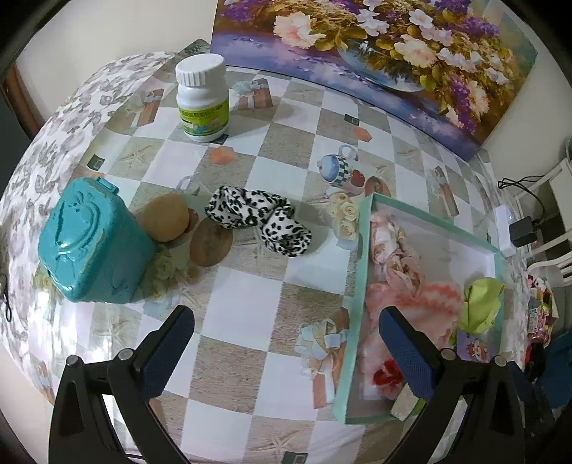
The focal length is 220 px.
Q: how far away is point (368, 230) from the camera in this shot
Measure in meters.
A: Around 0.197 m
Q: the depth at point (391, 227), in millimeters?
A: Around 201 mm
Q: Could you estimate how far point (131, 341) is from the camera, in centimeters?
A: Around 15.7 cm
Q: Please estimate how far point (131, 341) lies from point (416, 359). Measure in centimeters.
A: Around 22.3 cm
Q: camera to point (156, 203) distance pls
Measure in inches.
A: Around 7.3 in
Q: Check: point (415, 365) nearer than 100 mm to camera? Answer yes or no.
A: Yes
